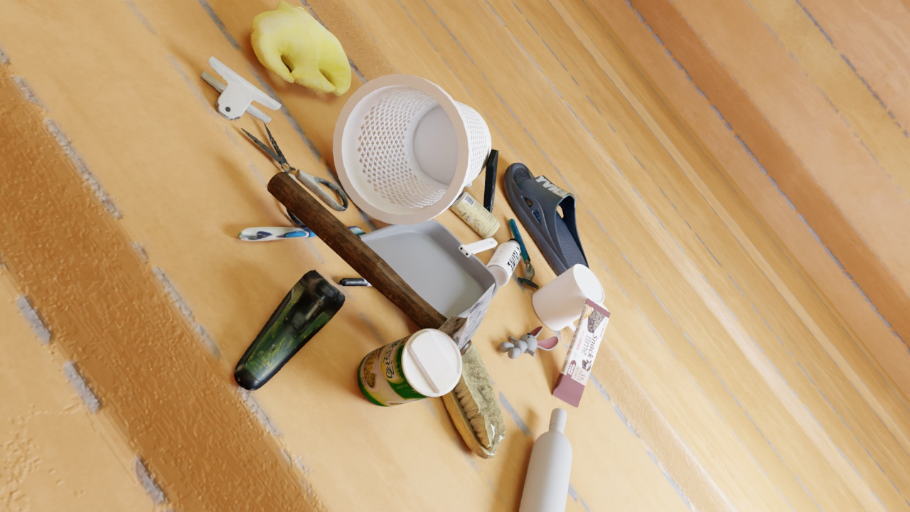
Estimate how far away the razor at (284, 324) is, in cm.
66.0
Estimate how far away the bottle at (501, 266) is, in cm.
104.1
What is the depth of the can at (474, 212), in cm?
105.6
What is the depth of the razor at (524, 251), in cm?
111.3
